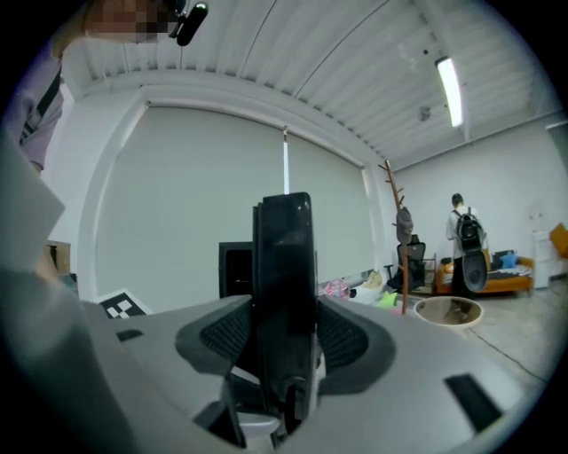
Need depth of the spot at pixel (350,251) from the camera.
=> 180.9 cm.
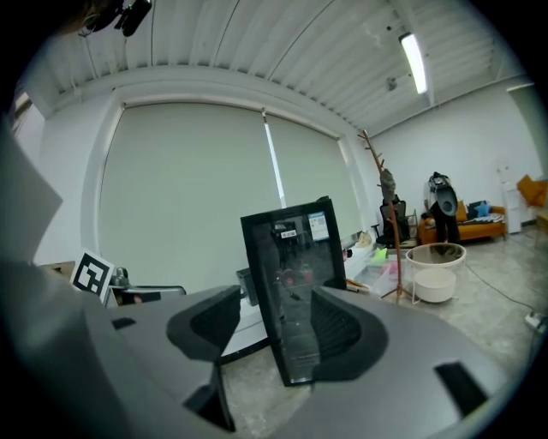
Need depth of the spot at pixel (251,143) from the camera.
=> 131.6 cm.
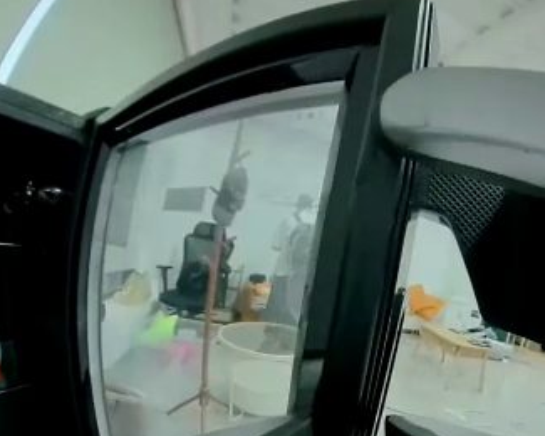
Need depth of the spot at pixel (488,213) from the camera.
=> 10.8 cm.
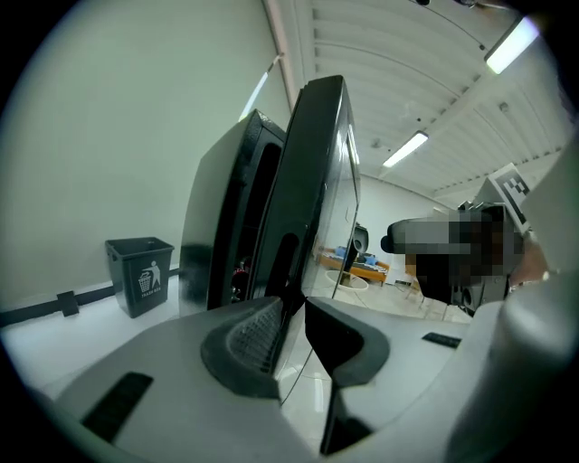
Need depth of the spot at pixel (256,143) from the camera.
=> 17.0 cm.
